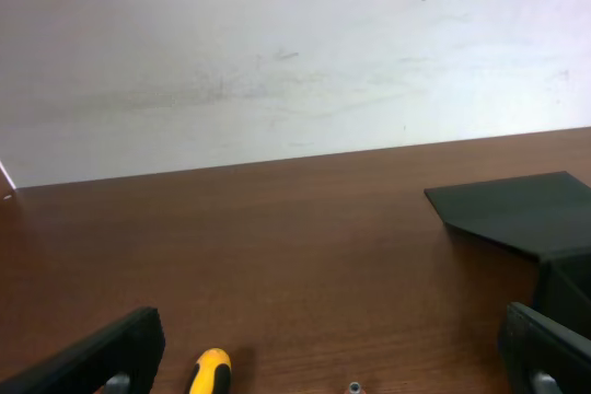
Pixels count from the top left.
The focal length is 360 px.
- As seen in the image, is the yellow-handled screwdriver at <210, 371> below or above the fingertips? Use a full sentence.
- The yellow-handled screwdriver at <210, 371> appears below the fingertips in the image.
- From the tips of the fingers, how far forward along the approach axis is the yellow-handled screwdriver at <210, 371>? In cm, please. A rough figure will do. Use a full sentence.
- The gripper's remaining advance to be level with the yellow-handled screwdriver at <210, 371> is 9 centimetres.
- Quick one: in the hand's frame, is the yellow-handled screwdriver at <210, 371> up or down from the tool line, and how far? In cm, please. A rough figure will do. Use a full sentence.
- The TCP, moving up or down in the gripper frame to center on the yellow-handled screwdriver at <210, 371>, needs to go 14 centimetres down.
